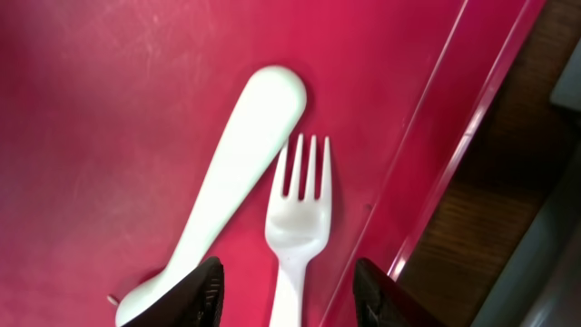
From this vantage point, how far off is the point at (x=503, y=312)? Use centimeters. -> 14.0
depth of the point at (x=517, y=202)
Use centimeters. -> 12.4
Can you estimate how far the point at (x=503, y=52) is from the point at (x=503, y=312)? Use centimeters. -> 12.1
